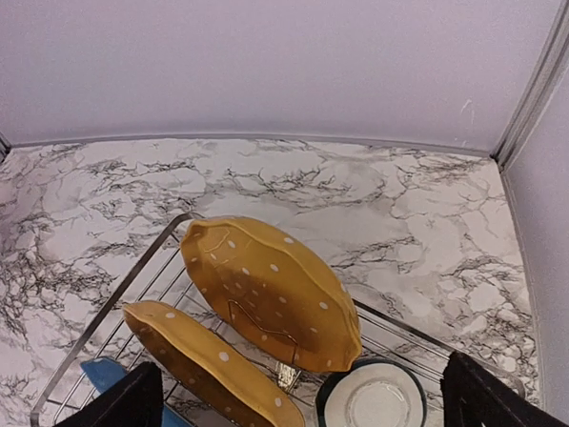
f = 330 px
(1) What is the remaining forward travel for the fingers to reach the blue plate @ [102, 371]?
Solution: approximately 6.1 cm
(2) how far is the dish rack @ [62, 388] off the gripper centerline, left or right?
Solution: 32.3 cm to the left
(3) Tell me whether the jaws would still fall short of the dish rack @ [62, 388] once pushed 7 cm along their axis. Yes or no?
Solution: yes
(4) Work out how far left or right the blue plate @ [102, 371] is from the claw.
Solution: 14.1 cm to the left
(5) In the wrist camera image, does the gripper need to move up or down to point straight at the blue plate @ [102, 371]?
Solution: down
